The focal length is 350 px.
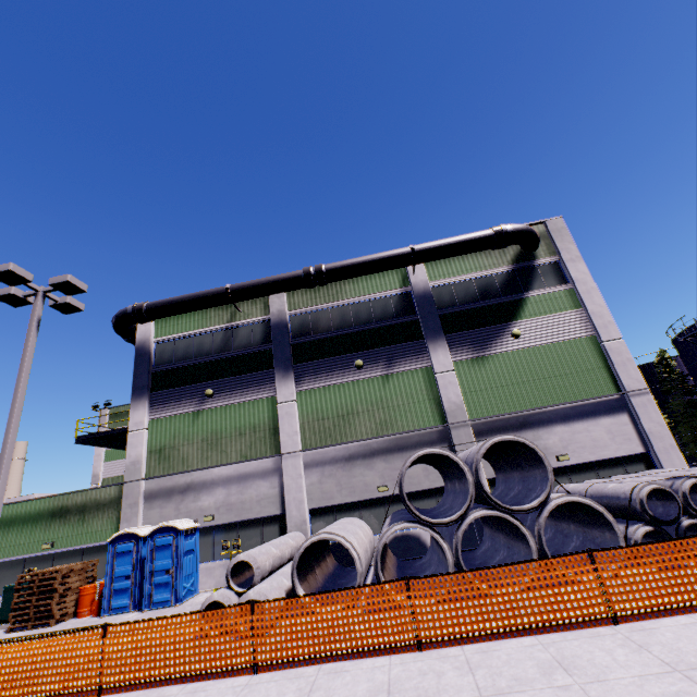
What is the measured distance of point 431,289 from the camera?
19172 millimetres

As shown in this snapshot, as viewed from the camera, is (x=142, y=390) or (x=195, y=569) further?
(x=142, y=390)

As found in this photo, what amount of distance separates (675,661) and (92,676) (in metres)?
9.62

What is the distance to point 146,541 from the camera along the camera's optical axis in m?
14.1

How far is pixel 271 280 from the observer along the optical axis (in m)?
18.5

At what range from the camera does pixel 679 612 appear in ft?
19.2

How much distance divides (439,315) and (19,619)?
2208 centimetres

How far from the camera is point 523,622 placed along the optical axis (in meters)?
6.04

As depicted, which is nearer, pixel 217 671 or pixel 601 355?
pixel 217 671

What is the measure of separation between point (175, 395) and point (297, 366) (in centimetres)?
679

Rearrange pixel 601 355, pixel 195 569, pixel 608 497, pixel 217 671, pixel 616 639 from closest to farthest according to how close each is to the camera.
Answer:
pixel 616 639
pixel 217 671
pixel 608 497
pixel 195 569
pixel 601 355

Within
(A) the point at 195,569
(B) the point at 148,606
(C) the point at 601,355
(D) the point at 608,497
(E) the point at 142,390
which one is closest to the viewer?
(D) the point at 608,497

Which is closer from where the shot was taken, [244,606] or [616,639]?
[616,639]

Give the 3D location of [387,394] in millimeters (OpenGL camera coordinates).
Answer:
(1910, -2287, -17219)

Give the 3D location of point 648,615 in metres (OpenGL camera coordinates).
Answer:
(5.17, -4.60, -6.00)

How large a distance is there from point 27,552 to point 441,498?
19796 mm

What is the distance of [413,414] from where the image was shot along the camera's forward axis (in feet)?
54.8

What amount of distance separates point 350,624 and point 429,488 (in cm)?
986

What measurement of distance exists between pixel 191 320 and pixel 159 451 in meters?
7.35

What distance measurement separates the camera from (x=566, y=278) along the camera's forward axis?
1830 cm

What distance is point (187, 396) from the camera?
1859cm

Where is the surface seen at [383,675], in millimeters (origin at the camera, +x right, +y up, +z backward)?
(561, -5187, -5523)

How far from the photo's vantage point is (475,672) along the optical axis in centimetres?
518
